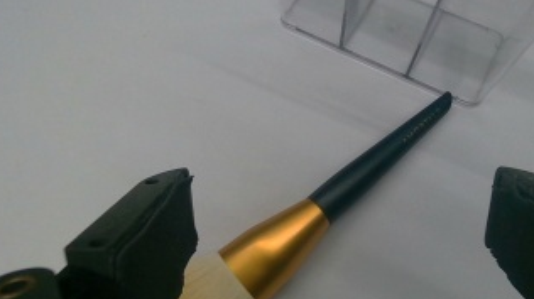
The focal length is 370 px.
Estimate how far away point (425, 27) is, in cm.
17.0
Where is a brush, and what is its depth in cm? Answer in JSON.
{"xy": [237, 277], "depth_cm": 14.9}
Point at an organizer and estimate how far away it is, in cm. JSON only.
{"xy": [440, 21], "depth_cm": 16.2}
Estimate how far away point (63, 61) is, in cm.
21.5
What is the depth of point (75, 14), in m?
0.228
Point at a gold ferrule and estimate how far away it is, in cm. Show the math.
Pixel: (264, 255)
Edges: (238, 279), (320, 211)
Size in pixels = sqrt((320 - 238)^2 + (279 - 211)^2) = 107 px
True size: about 4.5 cm
Distance = focal length * true size / size in pixels = 370 * 4.5 / 107 = 15.6 cm
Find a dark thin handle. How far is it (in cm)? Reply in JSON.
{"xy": [345, 186], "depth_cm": 17.3}
